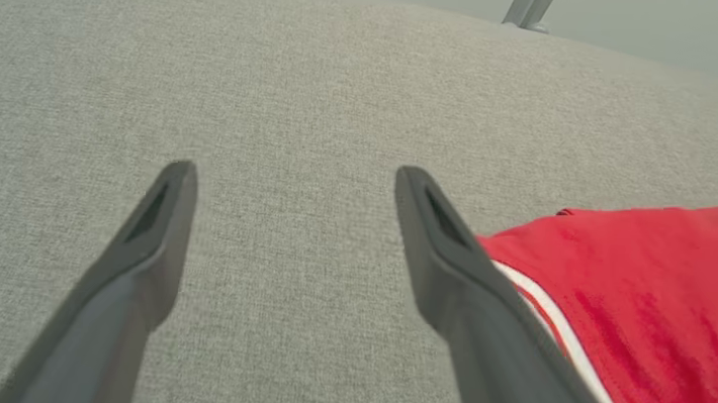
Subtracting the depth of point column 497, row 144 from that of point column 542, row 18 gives 47.0 cm.
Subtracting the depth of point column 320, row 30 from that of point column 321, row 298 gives -14.0 cm.
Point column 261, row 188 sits 24.2 cm from the camera.
